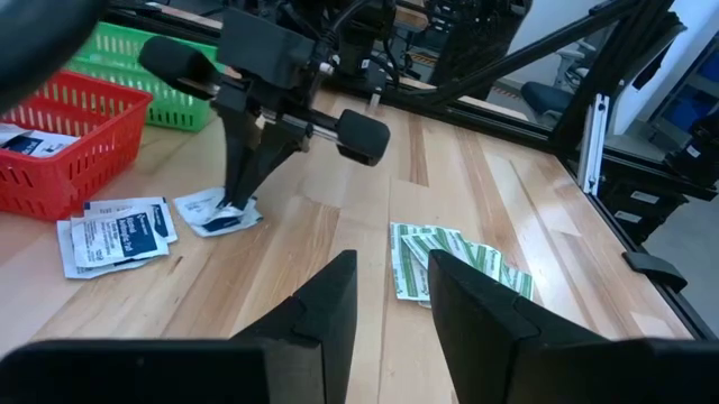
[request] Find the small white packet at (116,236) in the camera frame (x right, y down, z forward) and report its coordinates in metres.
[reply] (-0.158, 0.020, 0.232)
